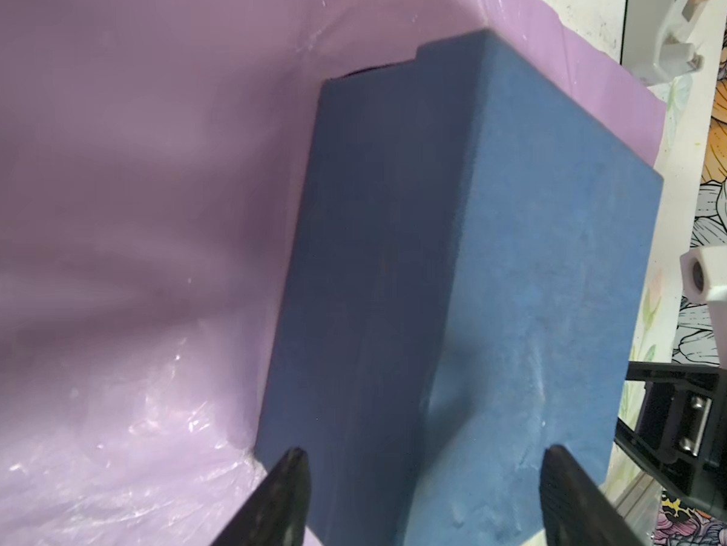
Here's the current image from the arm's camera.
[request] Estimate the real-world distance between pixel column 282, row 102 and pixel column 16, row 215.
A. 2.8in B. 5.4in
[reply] A. 2.8in
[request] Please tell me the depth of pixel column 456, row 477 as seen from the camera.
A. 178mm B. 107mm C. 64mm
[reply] B. 107mm
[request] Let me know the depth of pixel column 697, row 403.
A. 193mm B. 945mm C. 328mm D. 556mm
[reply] A. 193mm
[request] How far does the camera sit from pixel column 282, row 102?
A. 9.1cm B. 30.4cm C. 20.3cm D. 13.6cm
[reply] D. 13.6cm
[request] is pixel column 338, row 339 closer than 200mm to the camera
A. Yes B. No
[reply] A. Yes
